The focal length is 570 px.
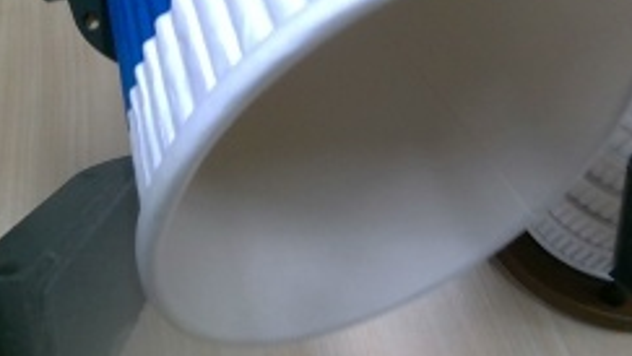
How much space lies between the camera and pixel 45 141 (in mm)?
271

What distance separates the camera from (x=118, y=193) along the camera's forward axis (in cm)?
7.8

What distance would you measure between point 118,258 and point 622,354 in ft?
0.643

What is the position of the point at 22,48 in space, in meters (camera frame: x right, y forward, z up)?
(-0.160, 0.309, 0.071)

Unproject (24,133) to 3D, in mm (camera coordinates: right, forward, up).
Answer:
(-140, 275, 22)

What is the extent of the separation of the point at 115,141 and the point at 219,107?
22.9 cm

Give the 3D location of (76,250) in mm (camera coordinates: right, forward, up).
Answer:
(-28, 67, -8)

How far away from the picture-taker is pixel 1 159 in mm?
267

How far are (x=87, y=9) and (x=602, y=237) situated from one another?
0.559ft

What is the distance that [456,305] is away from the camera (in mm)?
217

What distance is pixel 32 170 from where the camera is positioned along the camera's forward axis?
0.262 metres

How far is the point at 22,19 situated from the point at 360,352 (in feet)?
0.873

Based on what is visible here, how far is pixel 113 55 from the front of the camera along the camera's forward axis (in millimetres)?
114

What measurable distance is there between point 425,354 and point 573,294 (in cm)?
5.8

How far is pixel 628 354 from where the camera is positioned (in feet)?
0.670

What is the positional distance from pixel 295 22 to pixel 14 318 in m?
0.042

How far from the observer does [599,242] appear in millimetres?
191

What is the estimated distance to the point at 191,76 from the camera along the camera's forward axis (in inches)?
2.42
